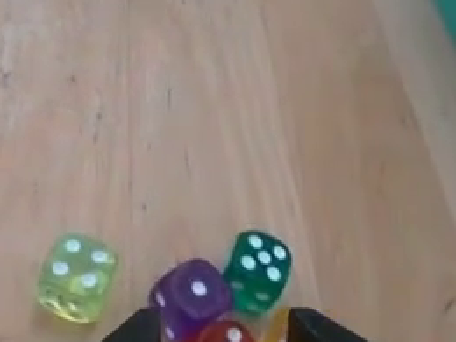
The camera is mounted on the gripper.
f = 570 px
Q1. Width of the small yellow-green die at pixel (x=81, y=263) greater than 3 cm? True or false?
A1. False

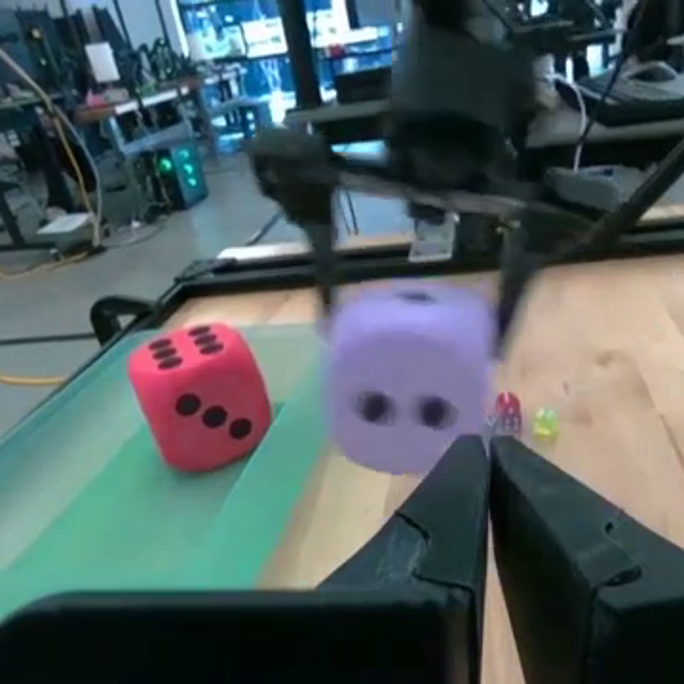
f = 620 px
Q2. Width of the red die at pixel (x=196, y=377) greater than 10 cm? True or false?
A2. False

